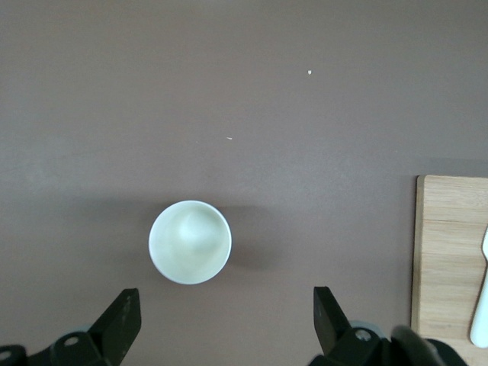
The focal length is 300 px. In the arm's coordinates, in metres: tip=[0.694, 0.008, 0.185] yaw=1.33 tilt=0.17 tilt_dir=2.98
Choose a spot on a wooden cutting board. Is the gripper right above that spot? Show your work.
Wooden cutting board: pixel (453, 259)
Spot straight below the gripper: (237, 242)
Offset right in the image ≈ 0.246 m
Offset up in the image ≈ -0.022 m
Image right, in the arm's axes = (cos(yaw), sin(yaw)) = (cos(1.33), sin(1.33)) = (0.238, 0.971)
Image up, in the arm's axes = (-sin(yaw), cos(yaw)) = (-0.971, 0.238)
Move = offset right × image right + offset up × image up = 0.246 × (0.238, 0.971) + (-0.022) × (-0.971, 0.238) = (0.080, 0.234) m
Target = tip + move = (0.694, 0.008) + (0.080, 0.234) = (0.774, 0.242) m
Distance to move = √(0.080² + 0.234²) = 0.247 m
Lined up (within 0.02 m)? 0.247 ≥ 0.02, so no
